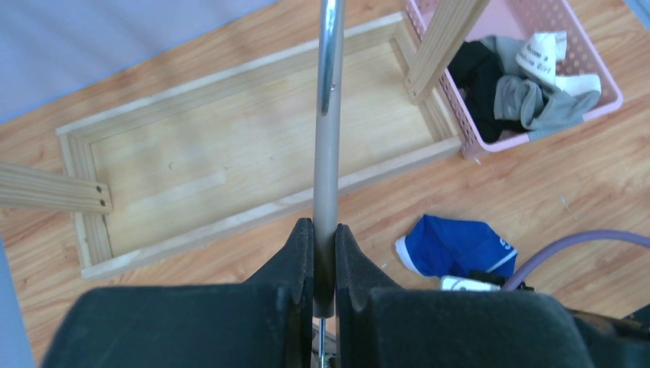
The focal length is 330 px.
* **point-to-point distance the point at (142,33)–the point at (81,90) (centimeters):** 15.6
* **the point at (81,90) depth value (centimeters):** 56.6
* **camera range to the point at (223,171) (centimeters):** 52.1
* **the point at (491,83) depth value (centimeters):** 47.5
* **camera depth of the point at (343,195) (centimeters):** 50.6
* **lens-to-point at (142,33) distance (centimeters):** 52.5
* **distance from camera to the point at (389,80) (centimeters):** 54.4
